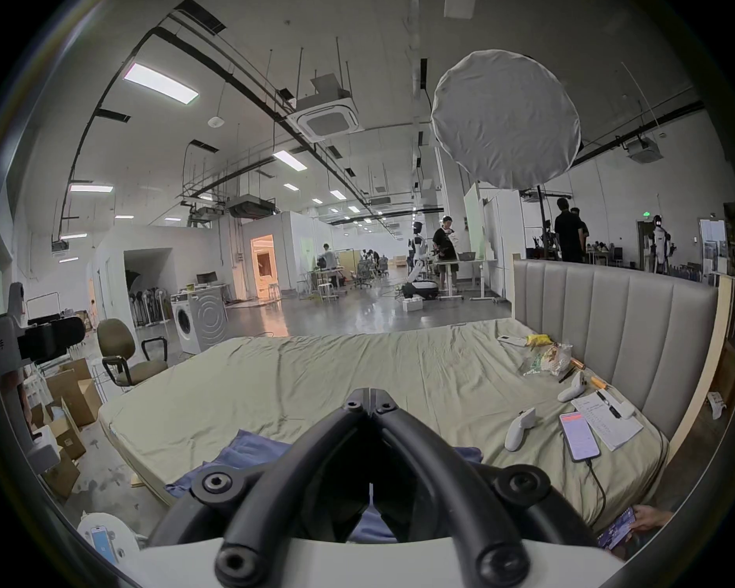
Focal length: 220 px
Q1. Tell me the distance between the camera and the point at column 240, row 223. [m]
A1. 7.32

Q2. what depth is the shirt located at column 246, row 448 at
[m]
A2. 0.42

Q3. So which is further, the point at column 397, row 154 or the point at column 461, row 446?
A3. point at column 397, row 154

